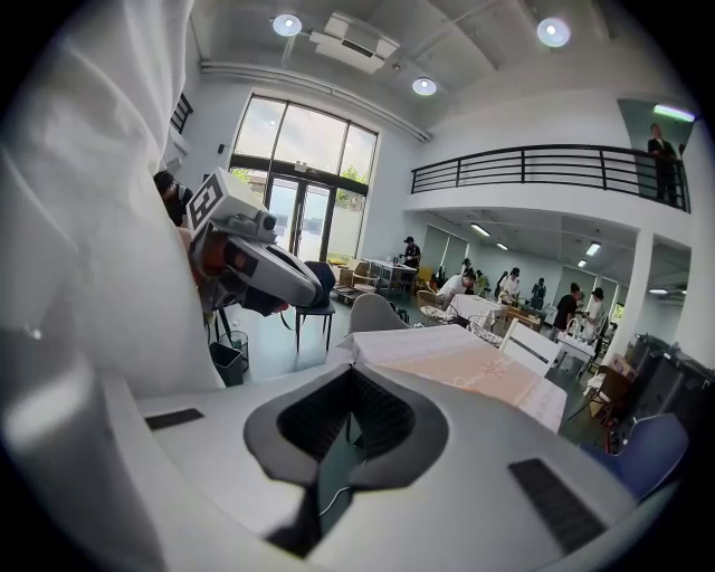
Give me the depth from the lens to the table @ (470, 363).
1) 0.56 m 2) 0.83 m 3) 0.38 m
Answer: 1
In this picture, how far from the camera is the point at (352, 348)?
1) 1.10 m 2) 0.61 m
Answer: 2
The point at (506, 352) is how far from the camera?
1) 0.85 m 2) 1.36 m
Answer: 1
